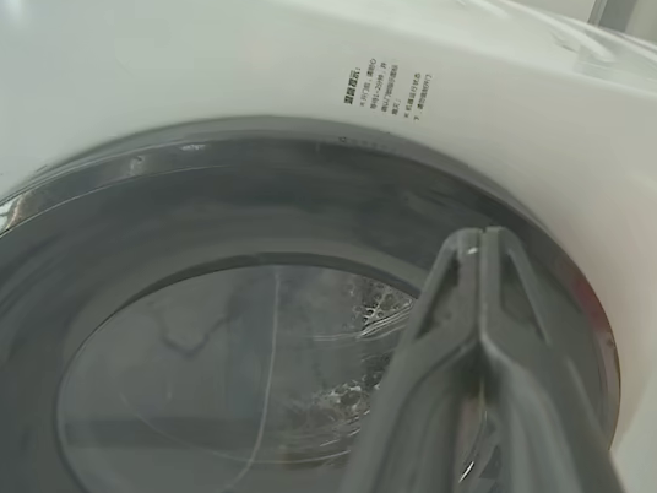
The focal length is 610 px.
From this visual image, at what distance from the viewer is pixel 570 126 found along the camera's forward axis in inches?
15.02

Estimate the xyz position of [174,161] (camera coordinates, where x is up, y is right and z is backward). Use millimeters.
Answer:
(49, -84, -384)

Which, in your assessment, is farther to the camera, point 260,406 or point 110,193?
point 260,406

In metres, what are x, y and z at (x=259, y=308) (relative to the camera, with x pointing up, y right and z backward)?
(-0.047, -0.050, -0.500)

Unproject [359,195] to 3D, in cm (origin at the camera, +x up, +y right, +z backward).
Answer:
(3.2, 2.0, -38.7)

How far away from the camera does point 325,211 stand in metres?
0.398

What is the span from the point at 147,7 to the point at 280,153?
0.340 feet

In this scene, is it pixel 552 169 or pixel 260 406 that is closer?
pixel 552 169

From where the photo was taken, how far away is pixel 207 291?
0.480 metres

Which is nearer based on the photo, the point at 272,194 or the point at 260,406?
the point at 272,194

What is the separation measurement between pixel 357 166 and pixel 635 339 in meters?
0.277

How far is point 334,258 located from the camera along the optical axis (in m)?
0.423

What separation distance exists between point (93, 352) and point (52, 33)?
213 millimetres

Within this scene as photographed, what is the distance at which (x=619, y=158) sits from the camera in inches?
15.32

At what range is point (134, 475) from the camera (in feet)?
1.801

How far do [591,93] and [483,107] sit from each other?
0.242ft

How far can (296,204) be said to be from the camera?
39.8 centimetres

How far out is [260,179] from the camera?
388 millimetres

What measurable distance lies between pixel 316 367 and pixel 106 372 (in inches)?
5.98

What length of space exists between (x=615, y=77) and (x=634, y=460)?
0.366 metres

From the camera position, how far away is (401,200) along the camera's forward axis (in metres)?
0.383
